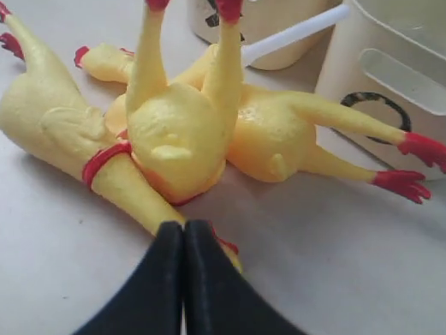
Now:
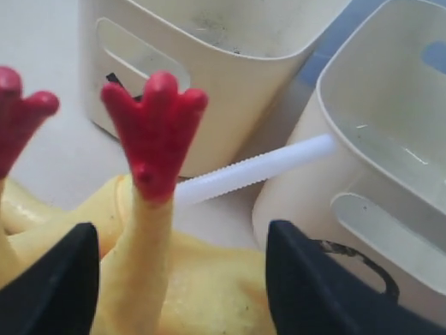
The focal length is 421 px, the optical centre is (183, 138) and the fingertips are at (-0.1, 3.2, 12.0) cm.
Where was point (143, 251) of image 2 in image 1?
[226, 56]
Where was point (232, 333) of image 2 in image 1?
[284, 130]
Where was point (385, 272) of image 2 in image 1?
[400, 108]
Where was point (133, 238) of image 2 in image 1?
[220, 49]
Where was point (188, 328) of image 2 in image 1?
[257, 127]
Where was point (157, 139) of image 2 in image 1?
out of view
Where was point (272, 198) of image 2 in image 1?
[324, 76]
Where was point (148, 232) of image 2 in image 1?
[227, 43]
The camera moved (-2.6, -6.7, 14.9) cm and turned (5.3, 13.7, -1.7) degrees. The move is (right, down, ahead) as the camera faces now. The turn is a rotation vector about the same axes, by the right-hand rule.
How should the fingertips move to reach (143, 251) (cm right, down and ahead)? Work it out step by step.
In image 1: (226, 56)
Lens distortion: small
Corrected for the turn = (226, 56) rotated by (-5.3, -13.7, 1.7) degrees = (127, 96)
Shift in y = 96 − 251 = -155 px
Pixels from centre = 96 − 138 = -42 px
Depth = (focal length × move down − pixels from centre × move ahead) / shift = (421 × (-6.7) − (-42) × 14.9) / (-155) = (-2820.7 − (-625.8)) / (-155) = -2194.9 / (-155) = 14.2 cm
Right of the camera = (x − centre x) × depth / focal length = (143 − 183) × 14.2 / 421 = -1.3 cm
Down from the camera = (y − centre y) × depth / focal length = (251 − 138) × 14.2 / 421 = 3.8 cm
From the fingertips = (right, down, depth) − fingertips = (-1.3, 3.8, 14.2) − (-0.1, 3.2, 12.0) = (-1.2, 0.6, 2.2) cm
If I closed now, would that point be between the fingertips? no
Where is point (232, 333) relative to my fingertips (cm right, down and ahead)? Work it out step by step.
In image 1: (284, 130)
Lens distortion: small
Corrected for the turn = (284, 130) rotated by (-5.3, -13.7, 1.7) degrees = (181, 170)
Shift in y = 170 − 333 = -163 px
Pixels from centre = 170 − 138 = 32 px
Depth = (focal length × move down − pixels from centre × move ahead) / shift = (421 × (-6.7) − 32 × 14.9) / (-163) = (-2820.7 − 476.8) / (-163) = -3297.5 / (-163) = 20.2 cm
Right of the camera = (x − centre x) × depth / focal length = (232 − 183) × 20.2 / 421 = 2.4 cm
Down from the camera = (y − centre y) × depth / focal length = (333 − 138) × 20.2 / 421 = 9.4 cm
From the fingertips = (right, down, depth) − fingertips = (2.4, 9.4, 20.2) − (-0.1, 3.2, 12.0) = (2.5, 6.2, 8.2) cm
If I closed now, would that point be between the fingertips? no
